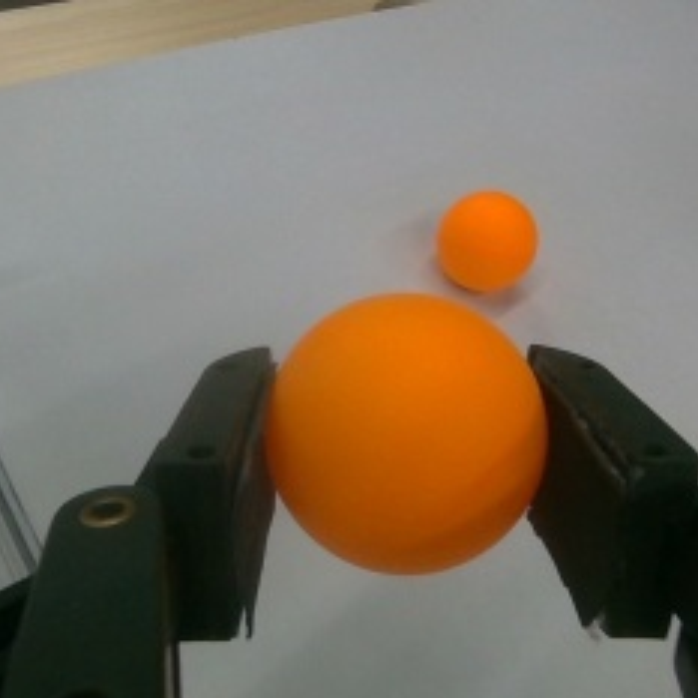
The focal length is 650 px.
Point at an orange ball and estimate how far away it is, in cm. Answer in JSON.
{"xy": [408, 414], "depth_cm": 6.9}
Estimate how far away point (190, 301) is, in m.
0.24
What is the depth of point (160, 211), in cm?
26.6
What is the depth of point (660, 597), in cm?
7.1
